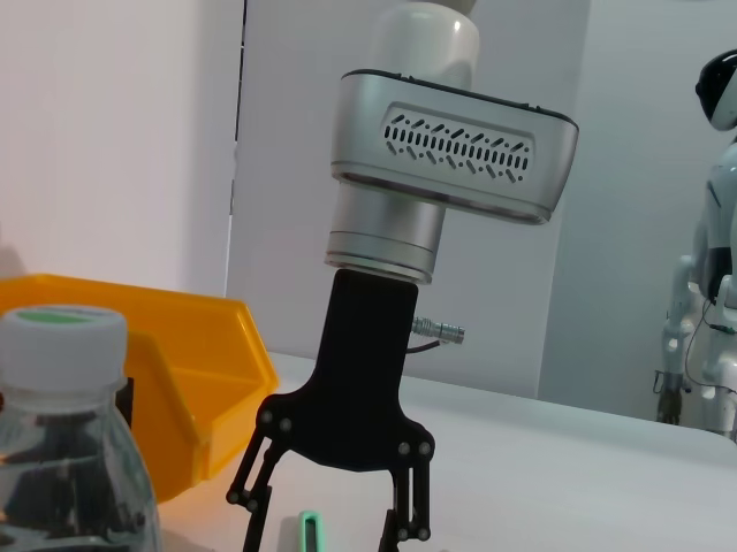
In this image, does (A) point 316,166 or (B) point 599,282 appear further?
(B) point 599,282

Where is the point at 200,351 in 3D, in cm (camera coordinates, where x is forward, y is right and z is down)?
(55.6, -12.6, 5.8)

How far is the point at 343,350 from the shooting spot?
0.314 m

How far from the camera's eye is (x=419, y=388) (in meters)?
0.810

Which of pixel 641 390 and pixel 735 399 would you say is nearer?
pixel 735 399

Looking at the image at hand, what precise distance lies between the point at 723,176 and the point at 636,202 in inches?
22.10

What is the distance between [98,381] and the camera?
18.7cm

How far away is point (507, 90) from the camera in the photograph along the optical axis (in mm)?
807

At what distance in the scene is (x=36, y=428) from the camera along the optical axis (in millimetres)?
182

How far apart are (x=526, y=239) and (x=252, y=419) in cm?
43.6

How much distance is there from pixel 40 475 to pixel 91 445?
0.046 feet

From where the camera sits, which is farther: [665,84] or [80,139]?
[665,84]

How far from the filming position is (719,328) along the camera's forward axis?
1711 mm

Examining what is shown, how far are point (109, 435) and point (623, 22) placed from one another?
2.548 meters

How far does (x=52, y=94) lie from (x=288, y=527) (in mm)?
393

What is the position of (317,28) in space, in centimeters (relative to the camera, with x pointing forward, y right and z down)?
(85.1, -5.2, -30.3)

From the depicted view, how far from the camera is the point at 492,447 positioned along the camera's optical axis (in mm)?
639

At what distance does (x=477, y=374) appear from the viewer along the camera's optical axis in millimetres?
850

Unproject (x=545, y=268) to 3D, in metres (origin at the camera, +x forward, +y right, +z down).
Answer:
(0.820, 0.216, -0.012)

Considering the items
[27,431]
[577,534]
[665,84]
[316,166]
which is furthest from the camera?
[665,84]

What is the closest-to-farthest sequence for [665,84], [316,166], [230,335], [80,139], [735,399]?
[230,335]
[80,139]
[316,166]
[735,399]
[665,84]

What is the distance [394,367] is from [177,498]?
24.0 centimetres

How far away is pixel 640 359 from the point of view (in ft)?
8.141
